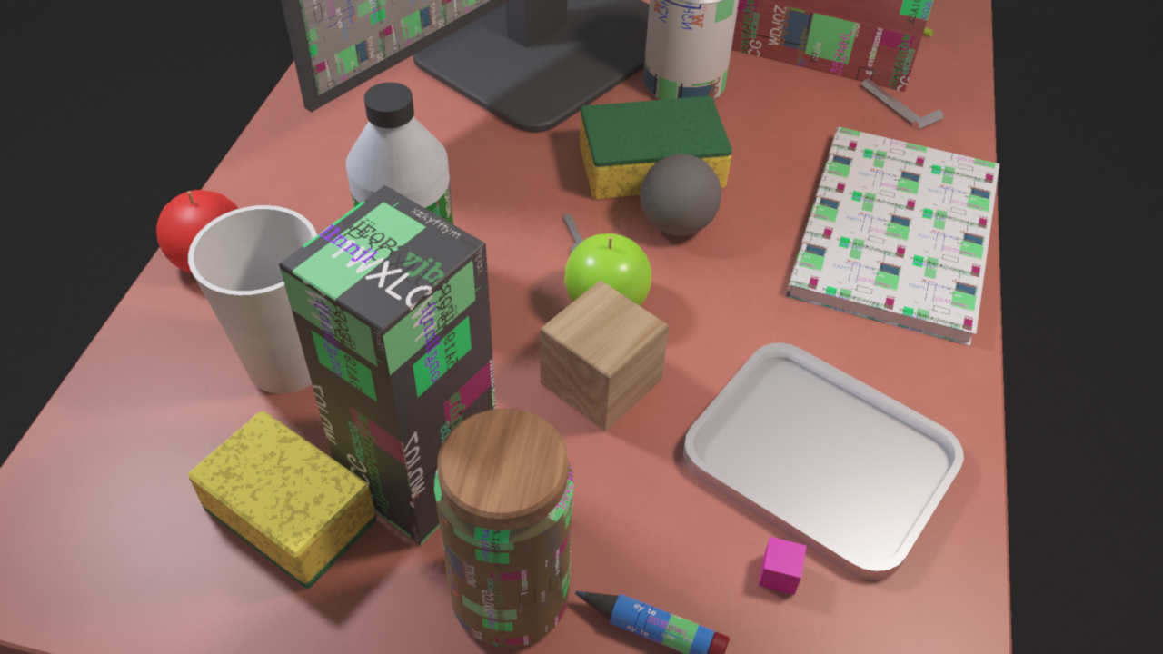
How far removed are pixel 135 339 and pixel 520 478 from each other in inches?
14.74

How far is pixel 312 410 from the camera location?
0.70 m

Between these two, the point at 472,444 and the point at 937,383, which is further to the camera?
the point at 937,383

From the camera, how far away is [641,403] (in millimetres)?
710

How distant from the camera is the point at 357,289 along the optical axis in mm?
498

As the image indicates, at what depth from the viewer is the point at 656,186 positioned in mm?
779

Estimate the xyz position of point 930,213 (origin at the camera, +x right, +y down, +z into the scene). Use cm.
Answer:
(27.5, -9.0, 82.2)

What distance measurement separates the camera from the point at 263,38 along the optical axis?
2.50 metres

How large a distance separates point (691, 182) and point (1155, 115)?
2.07 meters

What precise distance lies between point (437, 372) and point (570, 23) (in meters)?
0.54

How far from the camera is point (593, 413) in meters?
0.69

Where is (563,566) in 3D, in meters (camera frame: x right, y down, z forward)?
(-0.009, 0.127, 0.556)

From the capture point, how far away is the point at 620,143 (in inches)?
32.52

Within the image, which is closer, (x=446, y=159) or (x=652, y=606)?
(x=652, y=606)

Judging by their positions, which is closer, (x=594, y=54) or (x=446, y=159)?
(x=446, y=159)

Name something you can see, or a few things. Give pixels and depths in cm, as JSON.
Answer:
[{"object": "jar", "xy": [506, 525], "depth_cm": 49.2}, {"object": "tray", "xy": [824, 459], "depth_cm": 68.1}]

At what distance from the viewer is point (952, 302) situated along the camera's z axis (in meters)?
0.76

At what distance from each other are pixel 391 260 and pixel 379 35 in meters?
0.35
